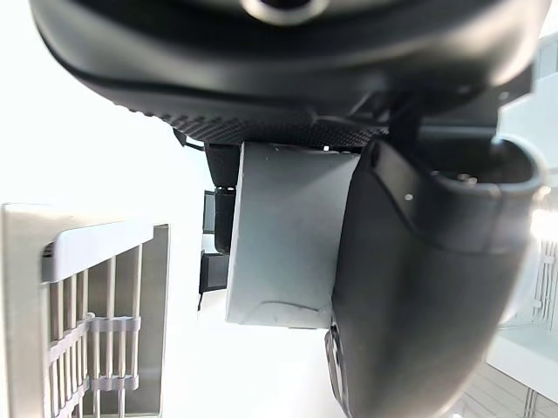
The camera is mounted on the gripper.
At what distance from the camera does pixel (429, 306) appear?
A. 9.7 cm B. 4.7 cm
B. 4.7 cm
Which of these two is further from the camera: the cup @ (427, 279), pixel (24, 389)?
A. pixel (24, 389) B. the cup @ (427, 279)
A. pixel (24, 389)
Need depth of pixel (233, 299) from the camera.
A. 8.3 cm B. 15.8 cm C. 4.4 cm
A. 8.3 cm
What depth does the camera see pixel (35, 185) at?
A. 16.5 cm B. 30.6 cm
A. 16.5 cm
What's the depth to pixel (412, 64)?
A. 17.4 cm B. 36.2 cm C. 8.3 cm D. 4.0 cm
D. 4.0 cm
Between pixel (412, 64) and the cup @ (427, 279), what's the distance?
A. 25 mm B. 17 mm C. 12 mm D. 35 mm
D. 35 mm
